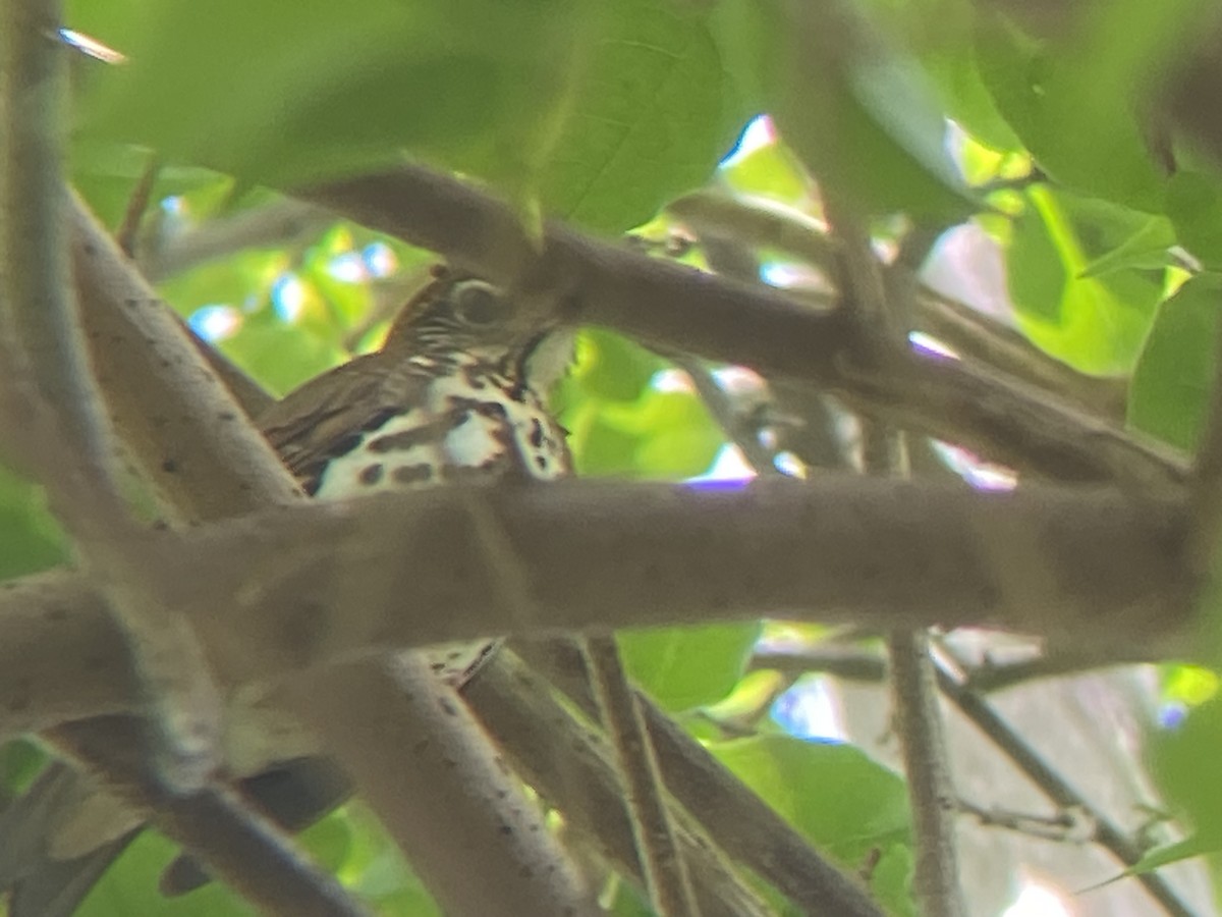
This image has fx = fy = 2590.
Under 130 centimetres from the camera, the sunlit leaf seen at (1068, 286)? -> yes
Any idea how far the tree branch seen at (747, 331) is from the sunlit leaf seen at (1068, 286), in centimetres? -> 22.5 centimetres
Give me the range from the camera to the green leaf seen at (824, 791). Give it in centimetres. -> 63.0 centimetres
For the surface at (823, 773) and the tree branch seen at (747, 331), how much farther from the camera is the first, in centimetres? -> 16.1 centimetres
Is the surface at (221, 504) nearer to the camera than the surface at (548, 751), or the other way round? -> the surface at (221, 504)
